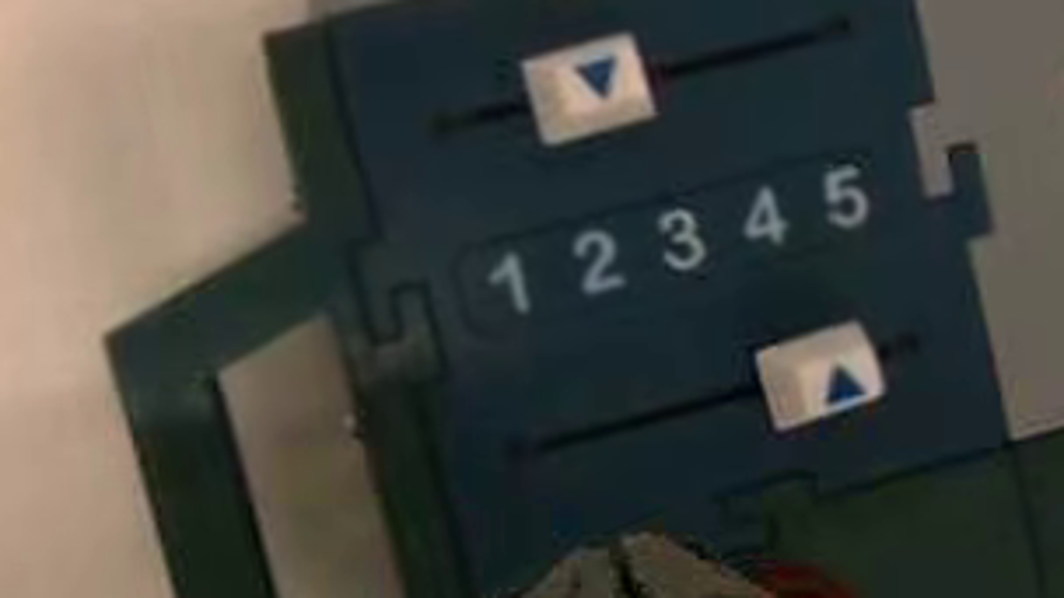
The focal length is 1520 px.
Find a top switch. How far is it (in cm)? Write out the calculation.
Location: (593, 99)
Edge pixels: (533, 104), (645, 74)
Apparent size = √((645 - 533)² + (104 - 74)²) = 116 px
Physical size ≈ 1.8 cm
Depth = focal length × physical size / apparent size = 1520 × 1.8 / 116 = 23.6 cm
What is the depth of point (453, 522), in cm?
25.5
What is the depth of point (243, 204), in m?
0.331
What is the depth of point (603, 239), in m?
0.256
